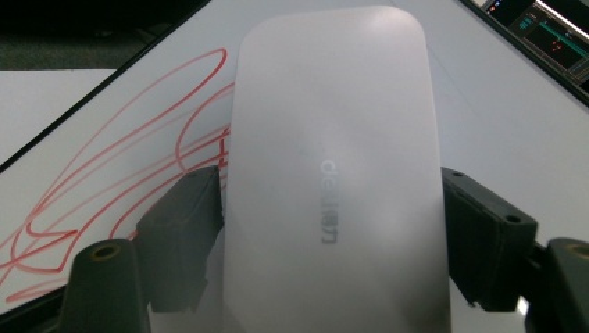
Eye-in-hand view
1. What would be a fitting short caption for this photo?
Gripper holding a pale eraser beside red scribbles
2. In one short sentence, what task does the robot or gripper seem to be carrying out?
It seems to be wiping red marker scribbles off a white surface.
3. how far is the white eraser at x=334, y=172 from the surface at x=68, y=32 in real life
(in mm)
About 1612 mm.
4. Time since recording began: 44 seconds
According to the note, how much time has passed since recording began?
44 seconds
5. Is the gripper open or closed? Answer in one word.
Open
